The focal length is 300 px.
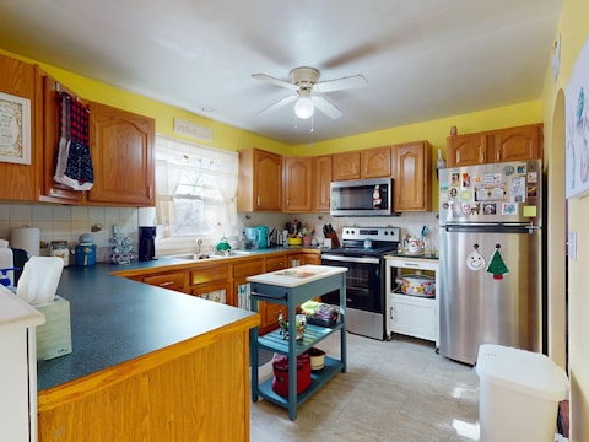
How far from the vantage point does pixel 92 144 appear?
2.29m

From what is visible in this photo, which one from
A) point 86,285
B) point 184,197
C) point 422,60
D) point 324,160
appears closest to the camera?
point 86,285

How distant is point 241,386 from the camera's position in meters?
1.09

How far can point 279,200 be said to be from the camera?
4.11 m

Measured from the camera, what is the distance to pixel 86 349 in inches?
32.3

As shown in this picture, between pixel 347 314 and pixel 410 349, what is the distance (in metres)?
0.71

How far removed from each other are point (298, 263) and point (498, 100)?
2.69 metres

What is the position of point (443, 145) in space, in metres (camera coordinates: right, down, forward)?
(1.68, -0.85, 3.37)

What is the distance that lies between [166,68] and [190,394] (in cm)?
227

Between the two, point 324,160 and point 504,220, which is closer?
point 504,220

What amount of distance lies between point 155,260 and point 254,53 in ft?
6.31

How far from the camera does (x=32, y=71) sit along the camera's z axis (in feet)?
5.81

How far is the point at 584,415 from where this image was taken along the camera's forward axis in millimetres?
1112

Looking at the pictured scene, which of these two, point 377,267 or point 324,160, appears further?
point 324,160

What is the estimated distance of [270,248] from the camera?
387cm

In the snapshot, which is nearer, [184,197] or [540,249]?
[540,249]

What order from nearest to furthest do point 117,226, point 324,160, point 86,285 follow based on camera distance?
point 86,285 → point 117,226 → point 324,160

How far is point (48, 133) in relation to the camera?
1863 millimetres

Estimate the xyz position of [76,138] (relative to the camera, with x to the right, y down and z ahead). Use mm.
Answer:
(-1462, -557, 2063)

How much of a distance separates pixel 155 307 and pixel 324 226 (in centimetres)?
317

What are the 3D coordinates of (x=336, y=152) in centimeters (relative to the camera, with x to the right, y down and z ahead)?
(57, -91, 404)

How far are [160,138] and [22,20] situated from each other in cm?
132

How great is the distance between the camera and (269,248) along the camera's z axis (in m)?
3.87
